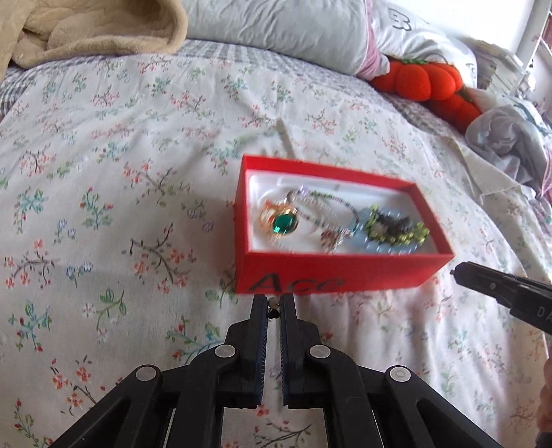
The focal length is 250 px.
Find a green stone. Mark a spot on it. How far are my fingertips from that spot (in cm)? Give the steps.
Where the fingertips would meet: pixel (276, 298), depth: about 13.1 cm
Green stone: pixel (284, 224), depth: about 17.4 cm
Ahead = object depth - fingertip depth = 17.4 - 13.1 = 4.3 cm
Right of the fingertips: about 0.6 cm
Down from the fingertips: about -4.0 cm
Distance = sqrt(ahead^2 + right^2 + down^2) = sqrt(4.3^2 + 0.6^2 + (-4.0)^2) = 5.9 cm
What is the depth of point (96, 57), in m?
0.325
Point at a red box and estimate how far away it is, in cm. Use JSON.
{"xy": [265, 273], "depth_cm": 16.3}
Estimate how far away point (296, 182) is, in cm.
21.4
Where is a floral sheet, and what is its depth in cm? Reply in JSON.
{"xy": [121, 154], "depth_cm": 23.2}
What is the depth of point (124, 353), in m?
0.129
